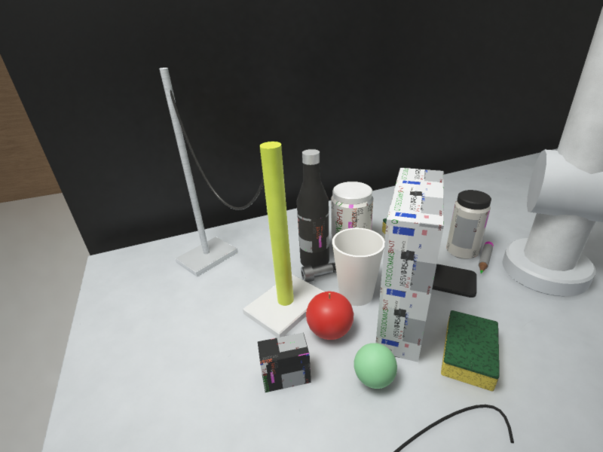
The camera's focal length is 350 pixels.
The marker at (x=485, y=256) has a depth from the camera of 674 mm.
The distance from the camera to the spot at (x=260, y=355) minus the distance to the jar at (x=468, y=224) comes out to -205 mm.
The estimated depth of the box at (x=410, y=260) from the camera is 417 mm.
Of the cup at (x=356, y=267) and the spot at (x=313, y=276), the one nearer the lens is the cup at (x=356, y=267).
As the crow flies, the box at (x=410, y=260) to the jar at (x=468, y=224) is 301 mm.
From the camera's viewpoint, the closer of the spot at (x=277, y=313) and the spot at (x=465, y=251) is the spot at (x=277, y=313).
